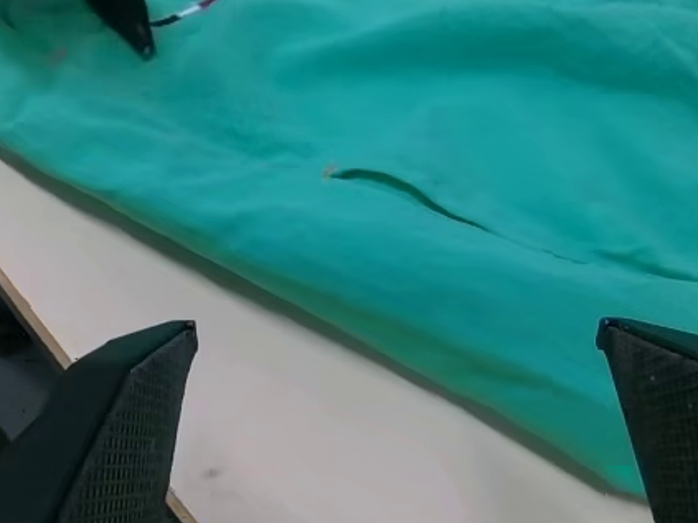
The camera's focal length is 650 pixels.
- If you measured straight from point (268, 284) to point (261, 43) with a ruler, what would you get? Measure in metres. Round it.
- 0.11 metres.
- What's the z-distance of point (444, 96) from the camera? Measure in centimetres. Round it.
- 25 centimetres.
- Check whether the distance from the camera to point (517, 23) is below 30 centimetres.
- Yes.
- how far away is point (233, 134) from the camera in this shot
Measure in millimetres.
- 234 millimetres.
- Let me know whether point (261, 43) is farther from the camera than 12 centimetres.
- Yes.
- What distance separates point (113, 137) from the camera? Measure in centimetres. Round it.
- 22 centimetres.
